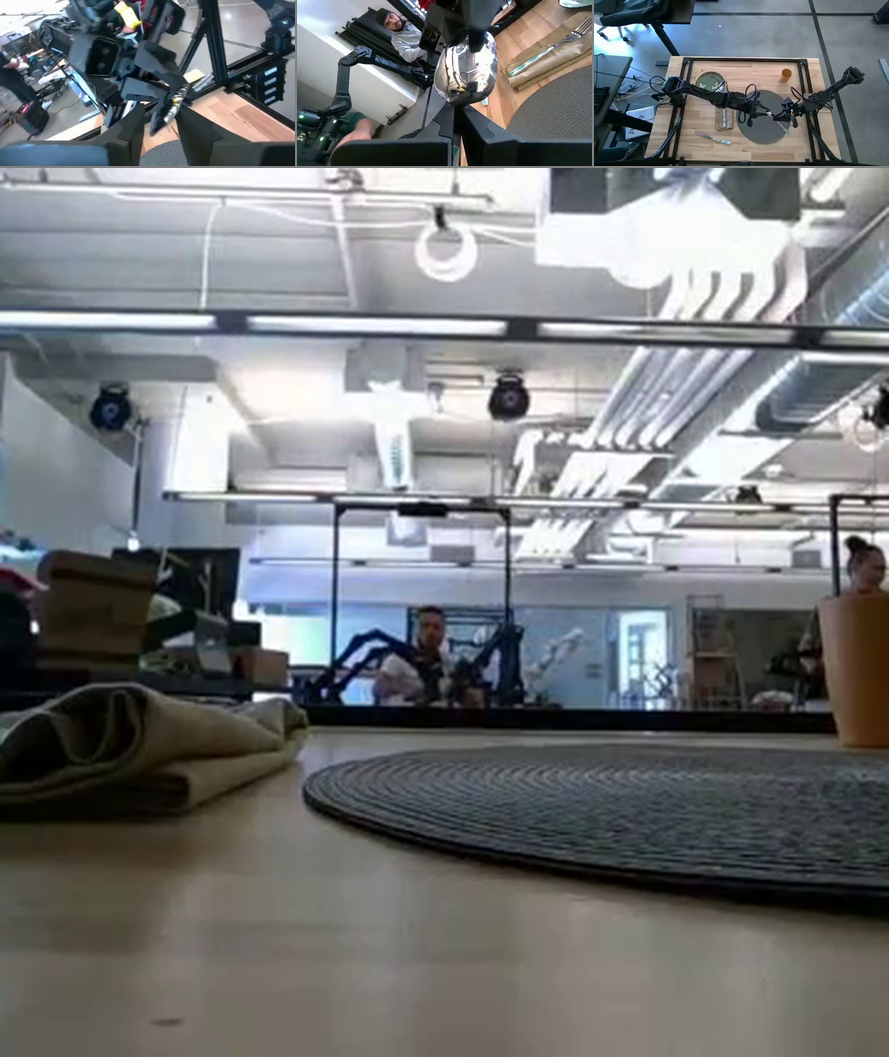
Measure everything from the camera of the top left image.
- How far should the end effector advance along its axis to be level with the spoon at (171, 105) (meters)? Use a full sentence.
- The approach depth from the fingertips to the spoon at (171, 105) is about 0.005 metres.
- As viewed from the wrist camera, by how much is the spoon at (171, 105) above or below the gripper's line (meters)? Use a full sentence.
- Looking through the wrist camera, the vertical separation between the gripper's forward line and the spoon at (171, 105) is 0.001 metres up.
